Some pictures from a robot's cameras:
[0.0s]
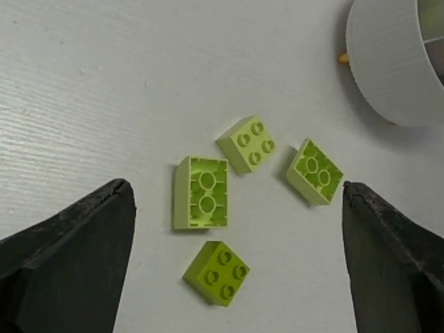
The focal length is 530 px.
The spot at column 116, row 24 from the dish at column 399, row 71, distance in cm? 22.7 cm.
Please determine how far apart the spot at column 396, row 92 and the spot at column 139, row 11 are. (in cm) 22.2 cm.
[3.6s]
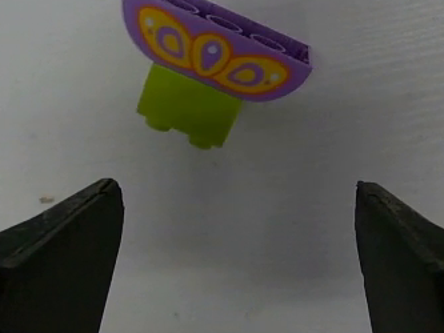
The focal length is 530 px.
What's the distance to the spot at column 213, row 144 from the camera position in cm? 18.2 cm.
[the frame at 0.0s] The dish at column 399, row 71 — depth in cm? 41.8 cm.
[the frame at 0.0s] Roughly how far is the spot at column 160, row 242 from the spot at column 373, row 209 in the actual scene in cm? 25.3 cm.
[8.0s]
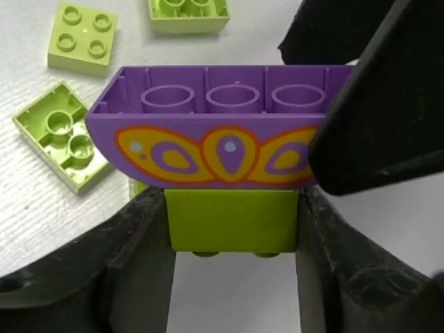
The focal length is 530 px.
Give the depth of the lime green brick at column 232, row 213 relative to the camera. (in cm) 13.3 cm.
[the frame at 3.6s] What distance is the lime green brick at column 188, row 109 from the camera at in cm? 17.5 cm.
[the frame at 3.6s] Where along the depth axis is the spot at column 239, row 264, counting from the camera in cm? 23.5 cm.
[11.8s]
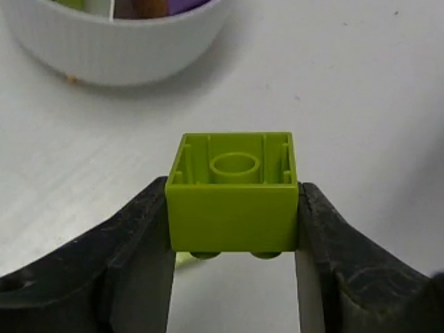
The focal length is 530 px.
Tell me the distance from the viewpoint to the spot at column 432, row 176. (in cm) 37.8 cm.
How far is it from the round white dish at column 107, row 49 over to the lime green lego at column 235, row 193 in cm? 17.8 cm.
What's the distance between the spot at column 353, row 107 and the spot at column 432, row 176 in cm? 7.7 cm.
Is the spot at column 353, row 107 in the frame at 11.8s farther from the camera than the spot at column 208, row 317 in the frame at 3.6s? Yes.
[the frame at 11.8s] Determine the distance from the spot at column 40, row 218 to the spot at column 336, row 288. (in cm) 26.5 cm.
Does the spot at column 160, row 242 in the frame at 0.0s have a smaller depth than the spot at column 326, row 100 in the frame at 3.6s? No.
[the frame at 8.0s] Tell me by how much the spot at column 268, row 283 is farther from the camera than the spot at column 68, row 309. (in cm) 23.8 cm.
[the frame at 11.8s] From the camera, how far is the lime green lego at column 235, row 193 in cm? 12.7 cm.
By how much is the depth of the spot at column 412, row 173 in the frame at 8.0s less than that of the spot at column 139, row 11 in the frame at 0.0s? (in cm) 26.6 cm.
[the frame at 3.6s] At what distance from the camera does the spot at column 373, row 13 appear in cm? 18.1 cm.
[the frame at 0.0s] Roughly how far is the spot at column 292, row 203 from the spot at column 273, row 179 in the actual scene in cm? 2.7 cm.
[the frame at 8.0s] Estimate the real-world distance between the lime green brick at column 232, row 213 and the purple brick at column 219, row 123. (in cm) 2.8 cm.
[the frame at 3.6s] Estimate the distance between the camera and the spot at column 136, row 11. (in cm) 16.2 cm.
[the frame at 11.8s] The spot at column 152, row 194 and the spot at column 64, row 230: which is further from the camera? The spot at column 64, row 230.
